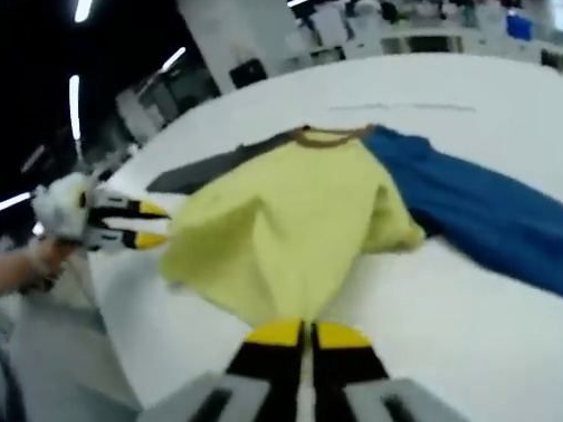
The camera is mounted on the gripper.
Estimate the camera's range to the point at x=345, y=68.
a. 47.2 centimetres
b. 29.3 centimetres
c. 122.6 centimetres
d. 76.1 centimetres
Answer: d.
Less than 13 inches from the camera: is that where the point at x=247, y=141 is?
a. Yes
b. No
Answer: b.
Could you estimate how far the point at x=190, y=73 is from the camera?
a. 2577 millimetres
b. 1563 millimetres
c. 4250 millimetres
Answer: c.
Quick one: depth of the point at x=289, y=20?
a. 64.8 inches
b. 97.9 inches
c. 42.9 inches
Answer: b.
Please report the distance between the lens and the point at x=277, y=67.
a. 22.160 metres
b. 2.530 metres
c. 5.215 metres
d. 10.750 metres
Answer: b.
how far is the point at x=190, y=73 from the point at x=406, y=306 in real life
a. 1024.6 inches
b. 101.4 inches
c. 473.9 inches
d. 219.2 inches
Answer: d.
